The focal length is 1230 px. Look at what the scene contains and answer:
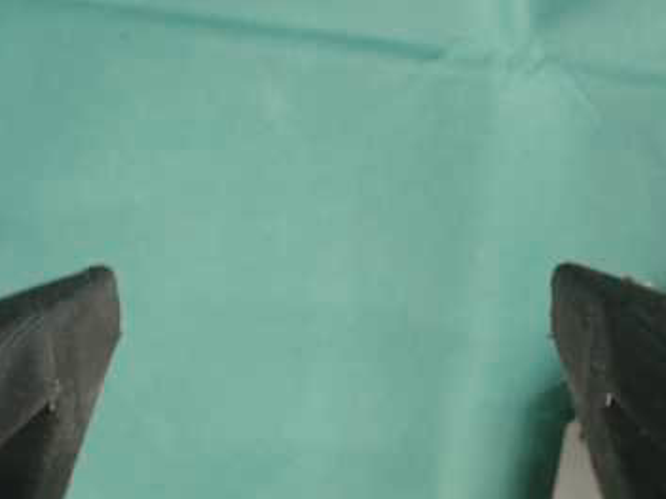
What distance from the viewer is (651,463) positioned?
0.428ft

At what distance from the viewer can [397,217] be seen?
0.37 m

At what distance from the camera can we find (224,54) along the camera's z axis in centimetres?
35.6

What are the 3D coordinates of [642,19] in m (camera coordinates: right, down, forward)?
(0.089, -0.066, 0.355)

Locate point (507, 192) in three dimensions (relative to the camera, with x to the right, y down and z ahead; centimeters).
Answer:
(5.3, -1.7, 37.2)

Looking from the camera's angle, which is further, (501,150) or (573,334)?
(501,150)

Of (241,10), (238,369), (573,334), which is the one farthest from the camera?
(238,369)

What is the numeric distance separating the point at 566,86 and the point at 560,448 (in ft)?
0.39

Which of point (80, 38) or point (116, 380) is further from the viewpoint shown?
point (116, 380)

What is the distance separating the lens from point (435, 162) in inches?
14.49

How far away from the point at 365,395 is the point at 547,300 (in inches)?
2.56

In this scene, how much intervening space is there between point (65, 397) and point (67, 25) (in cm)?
22.9

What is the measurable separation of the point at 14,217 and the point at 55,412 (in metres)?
0.24

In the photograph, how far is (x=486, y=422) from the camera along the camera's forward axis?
396 mm

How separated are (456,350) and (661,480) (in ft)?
0.85

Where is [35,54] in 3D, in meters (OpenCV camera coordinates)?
(-0.086, -0.056, 0.355)

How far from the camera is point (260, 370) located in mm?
389

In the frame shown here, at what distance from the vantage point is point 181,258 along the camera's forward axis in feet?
1.24

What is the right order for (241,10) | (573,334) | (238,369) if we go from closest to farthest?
(573,334), (241,10), (238,369)

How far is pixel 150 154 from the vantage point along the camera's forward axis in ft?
1.20

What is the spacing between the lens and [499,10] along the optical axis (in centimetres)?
35.4

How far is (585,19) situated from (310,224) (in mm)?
101

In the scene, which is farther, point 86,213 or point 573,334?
point 86,213
